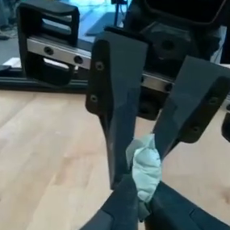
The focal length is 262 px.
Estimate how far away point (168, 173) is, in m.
0.33
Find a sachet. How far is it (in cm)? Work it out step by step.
Location: (142, 192)
Edge pixels: (133, 180), (161, 173)
Apparent size = √((161 - 133)² + (180 - 173)²) = 29 px
Actual size ≈ 1.1 cm
Distance from the camera = focal length × actual size / apparent size = 262 × 1.1 / 29 = 9.9 cm
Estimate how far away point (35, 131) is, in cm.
41.2
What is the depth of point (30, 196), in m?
0.31
